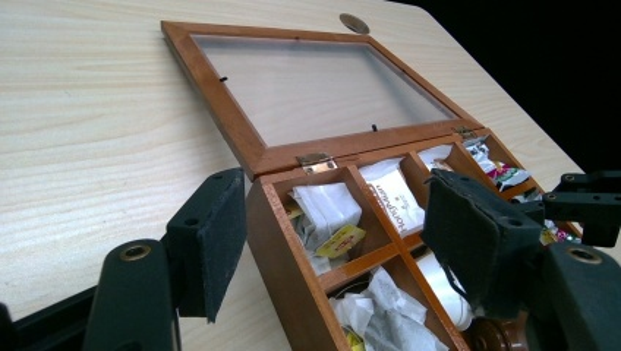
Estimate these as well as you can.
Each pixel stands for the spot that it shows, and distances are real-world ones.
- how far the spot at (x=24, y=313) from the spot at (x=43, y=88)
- The spot at (x=43, y=88) lies at a distance from the spot at (x=24, y=313) of about 147mm.
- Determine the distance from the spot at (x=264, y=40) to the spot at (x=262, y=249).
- The vector from the spot at (x=264, y=40) to the spot at (x=262, y=249) has a length of 229mm.
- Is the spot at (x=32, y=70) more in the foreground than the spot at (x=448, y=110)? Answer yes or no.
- yes
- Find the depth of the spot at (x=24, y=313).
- The z-distance from the camera to the spot at (x=24, y=313) is 145mm.
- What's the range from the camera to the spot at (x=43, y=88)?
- The camera depth at the spot at (x=43, y=88) is 211mm.
